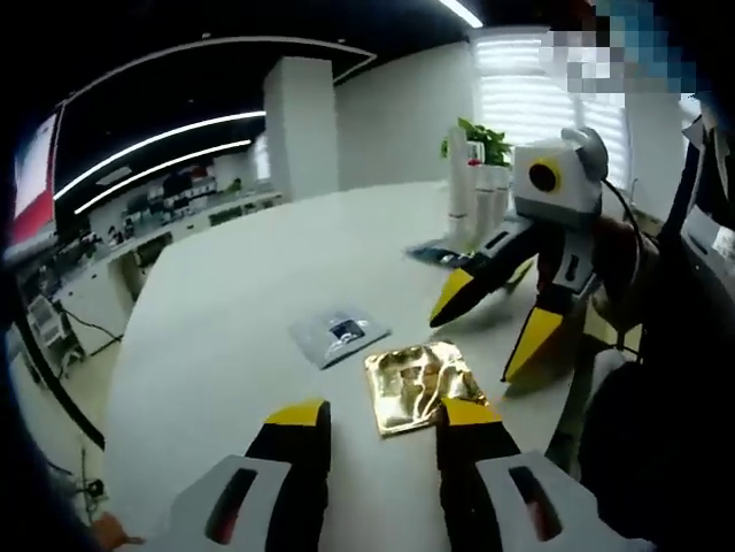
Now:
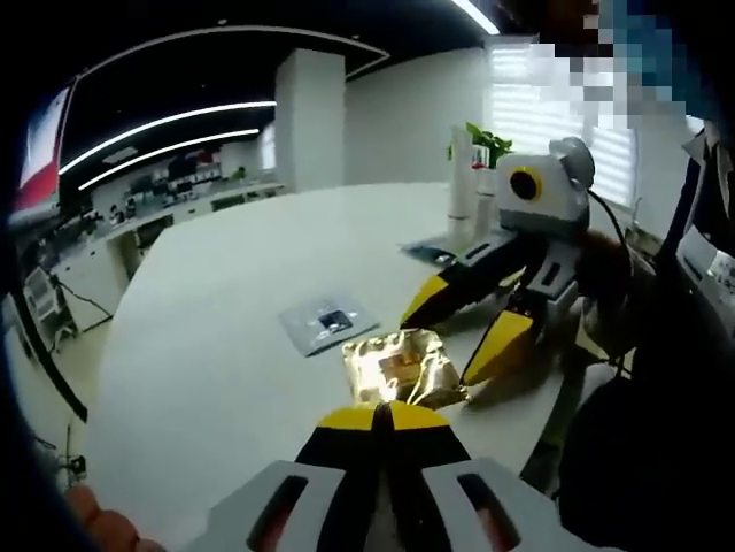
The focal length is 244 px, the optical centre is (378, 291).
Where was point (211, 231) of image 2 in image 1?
[212, 247]
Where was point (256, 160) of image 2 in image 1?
[251, 171]
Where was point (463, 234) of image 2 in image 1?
[464, 232]
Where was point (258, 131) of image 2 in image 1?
[250, 142]
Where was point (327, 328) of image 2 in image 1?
[340, 338]
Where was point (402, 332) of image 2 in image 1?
moved
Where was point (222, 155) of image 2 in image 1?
[216, 169]
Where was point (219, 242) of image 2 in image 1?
[221, 257]
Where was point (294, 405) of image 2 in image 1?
hidden
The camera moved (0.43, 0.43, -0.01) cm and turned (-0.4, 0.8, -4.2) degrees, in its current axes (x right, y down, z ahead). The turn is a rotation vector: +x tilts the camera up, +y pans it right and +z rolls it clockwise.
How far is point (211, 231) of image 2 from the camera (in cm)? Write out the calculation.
Same point in image 1: (212, 247)
Lens distortion: too large to triangulate
Depth ≈ 50.3 cm
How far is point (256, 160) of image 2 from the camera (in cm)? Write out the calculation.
Same point in image 1: (251, 171)
Lens distortion: too large to triangulate
Depth ≈ 456.1 cm
